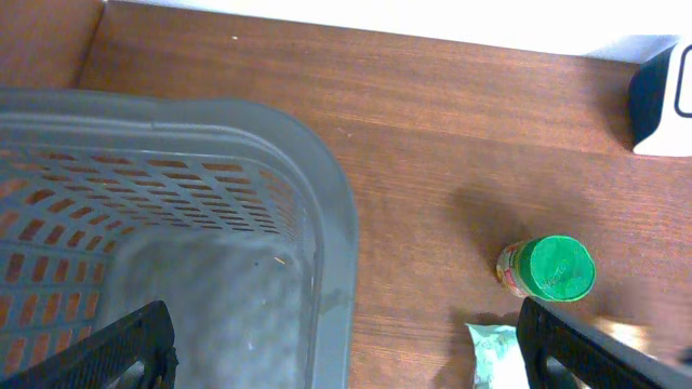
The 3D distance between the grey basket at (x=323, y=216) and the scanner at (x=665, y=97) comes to 481 mm.
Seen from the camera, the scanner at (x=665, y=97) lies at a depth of 416 mm.
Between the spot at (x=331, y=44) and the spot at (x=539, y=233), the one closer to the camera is the spot at (x=539, y=233).
